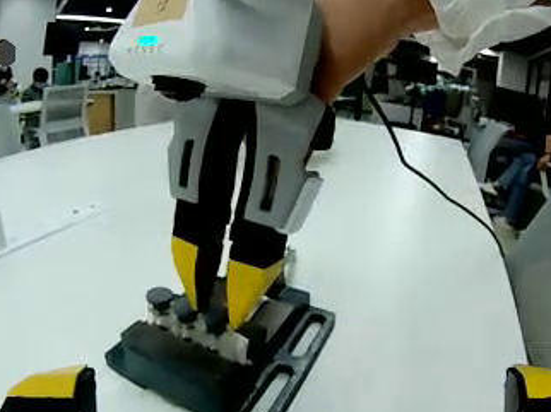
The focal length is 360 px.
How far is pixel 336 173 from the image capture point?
86.2 cm

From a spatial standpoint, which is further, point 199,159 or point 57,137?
point 57,137

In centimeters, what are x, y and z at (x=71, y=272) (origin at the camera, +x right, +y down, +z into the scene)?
(-23.1, 7.2, 35.6)

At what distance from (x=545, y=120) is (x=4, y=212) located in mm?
3152

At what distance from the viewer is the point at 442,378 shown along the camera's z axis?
0.246 m

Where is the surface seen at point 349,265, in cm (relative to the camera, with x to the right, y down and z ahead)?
(9.0, 7.2, 42.9)

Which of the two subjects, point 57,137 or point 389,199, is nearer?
point 389,199

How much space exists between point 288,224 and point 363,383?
15.7cm

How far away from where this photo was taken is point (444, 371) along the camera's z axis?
252 millimetres

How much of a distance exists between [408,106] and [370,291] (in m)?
4.350

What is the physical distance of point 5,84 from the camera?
3122 mm

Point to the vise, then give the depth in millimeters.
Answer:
(247, 376), 216 millimeters

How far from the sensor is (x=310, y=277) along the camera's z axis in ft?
1.298

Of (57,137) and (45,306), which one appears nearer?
(45,306)

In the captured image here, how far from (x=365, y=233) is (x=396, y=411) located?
1.079 feet

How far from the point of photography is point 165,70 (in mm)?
115

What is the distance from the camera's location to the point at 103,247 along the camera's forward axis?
42.5 cm

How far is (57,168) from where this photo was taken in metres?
0.769
